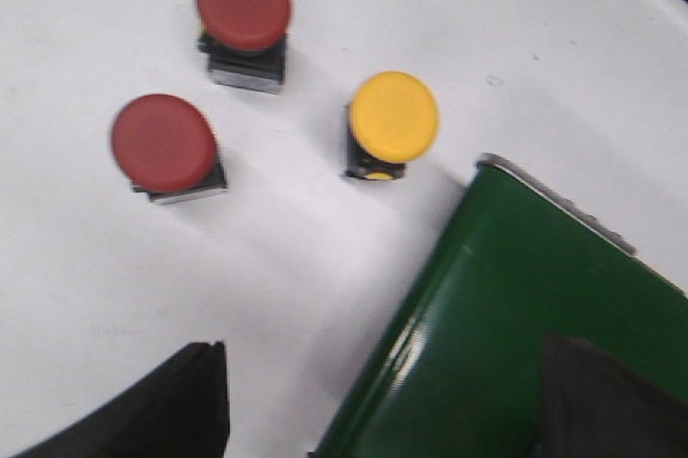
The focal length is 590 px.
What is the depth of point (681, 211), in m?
0.359
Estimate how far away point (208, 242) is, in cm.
30.2
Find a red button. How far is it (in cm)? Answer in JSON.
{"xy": [163, 142], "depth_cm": 22.8}
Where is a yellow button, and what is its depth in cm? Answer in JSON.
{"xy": [395, 113], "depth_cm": 24.8}
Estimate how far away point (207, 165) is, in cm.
23.3
